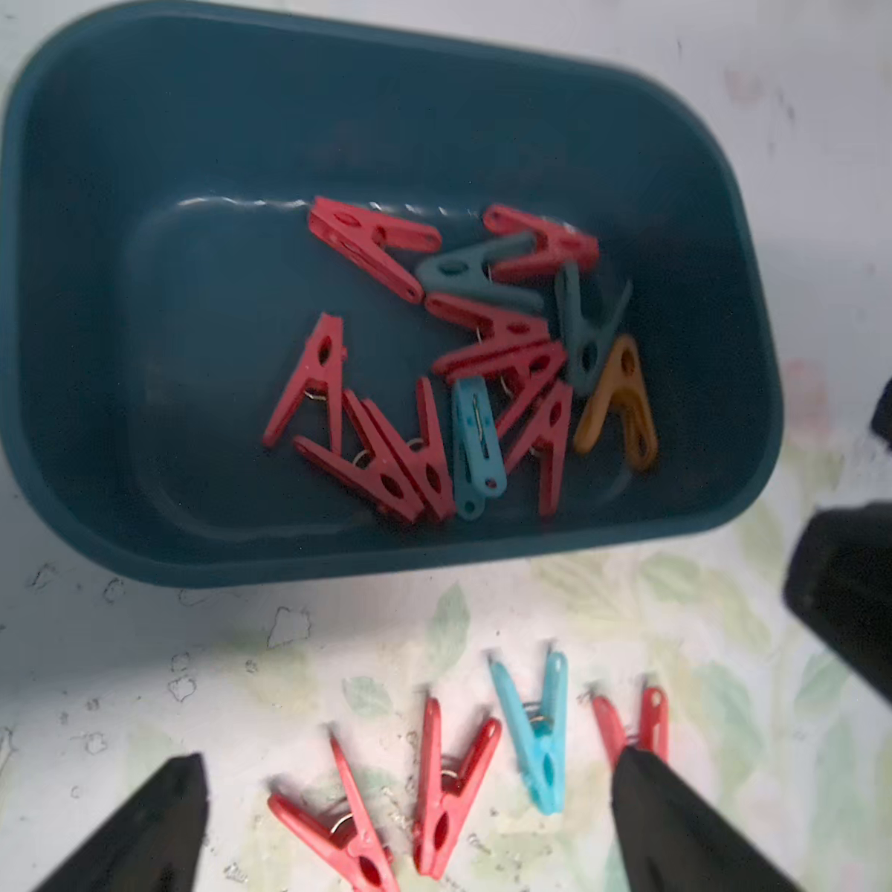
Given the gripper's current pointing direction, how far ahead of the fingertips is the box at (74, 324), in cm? Approx. 10.2 cm.
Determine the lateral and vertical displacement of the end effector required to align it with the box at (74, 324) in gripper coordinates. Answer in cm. It's 10.7 cm left and 5.6 cm up in the gripper's frame.
